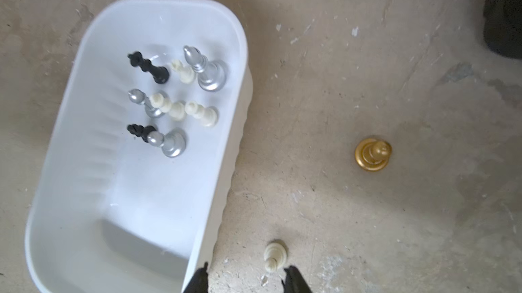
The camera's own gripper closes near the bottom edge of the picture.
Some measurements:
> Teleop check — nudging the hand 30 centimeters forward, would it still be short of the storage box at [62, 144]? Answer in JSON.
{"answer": false}
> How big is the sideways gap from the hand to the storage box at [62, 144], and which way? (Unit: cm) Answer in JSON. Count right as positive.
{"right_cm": -16.9}
